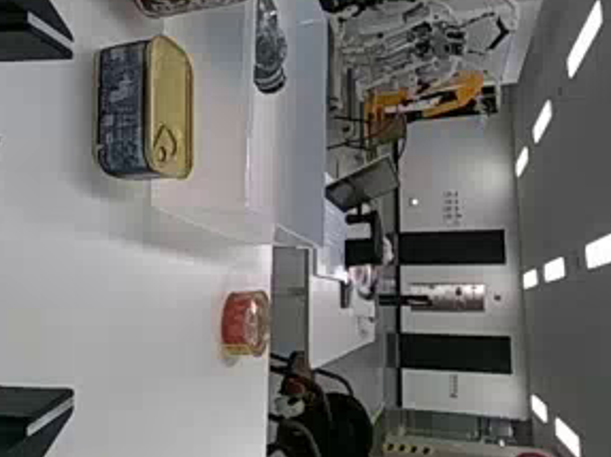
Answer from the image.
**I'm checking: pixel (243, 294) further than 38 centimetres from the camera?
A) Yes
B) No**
A

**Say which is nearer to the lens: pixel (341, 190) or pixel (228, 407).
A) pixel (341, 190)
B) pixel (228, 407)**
B

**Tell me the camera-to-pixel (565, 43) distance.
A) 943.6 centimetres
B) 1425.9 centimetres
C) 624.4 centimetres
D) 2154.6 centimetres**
C

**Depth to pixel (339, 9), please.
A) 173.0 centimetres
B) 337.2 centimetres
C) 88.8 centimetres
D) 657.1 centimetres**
B

